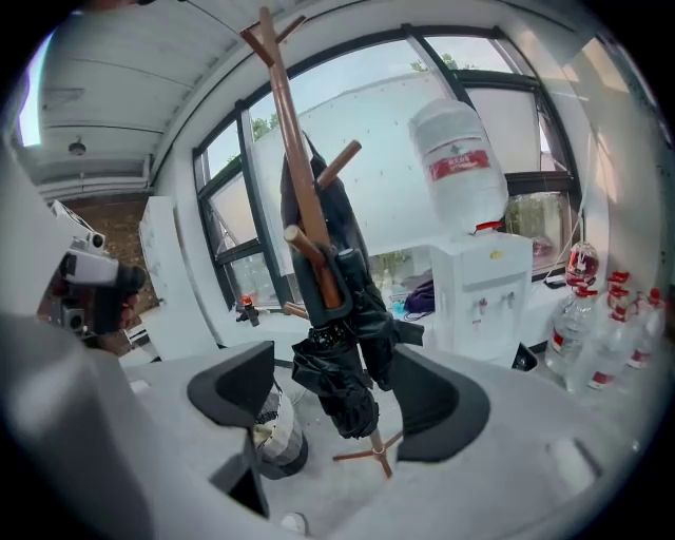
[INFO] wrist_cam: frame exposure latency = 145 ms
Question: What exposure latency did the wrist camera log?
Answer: 145 ms

Question: Distance between the spot at (339, 137) and the pole located at (292, 148) please
Answer in a sentence.
Answer: The real-world distance between the spot at (339, 137) and the pole located at (292, 148) is approximately 109.2 centimeters.

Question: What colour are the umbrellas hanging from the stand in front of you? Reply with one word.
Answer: Black

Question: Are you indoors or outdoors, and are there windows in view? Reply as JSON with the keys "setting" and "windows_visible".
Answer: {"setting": "indoors", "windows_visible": true}

Question: Compute the depth of the pole located at (292, 148) in camera coordinates. Answer in a sentence.
Answer: From the viewpoint of this photo, the pole located at (292, 148) is 19.9 centimeters away.

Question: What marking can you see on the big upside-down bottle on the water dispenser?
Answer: It has a red label with pale lettering on it.

